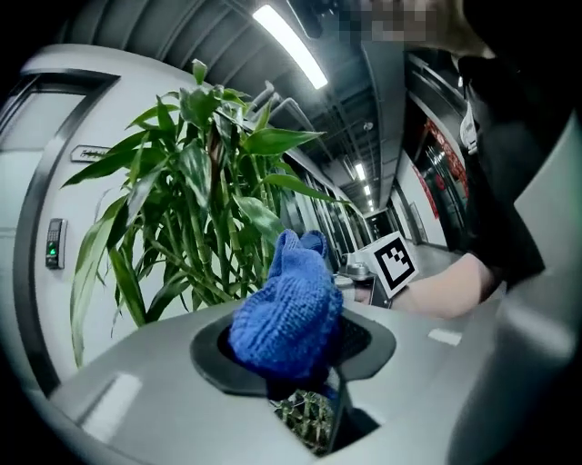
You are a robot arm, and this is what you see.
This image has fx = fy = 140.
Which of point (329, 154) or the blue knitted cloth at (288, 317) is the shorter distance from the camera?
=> The blue knitted cloth at (288, 317)
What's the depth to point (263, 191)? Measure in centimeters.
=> 32.8 centimeters
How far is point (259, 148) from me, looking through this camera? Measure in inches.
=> 11.3 inches
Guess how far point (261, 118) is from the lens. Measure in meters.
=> 0.300 meters
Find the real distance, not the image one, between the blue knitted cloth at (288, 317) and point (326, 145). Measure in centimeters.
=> 330.2 centimeters
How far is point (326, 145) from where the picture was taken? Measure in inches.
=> 104.7 inches
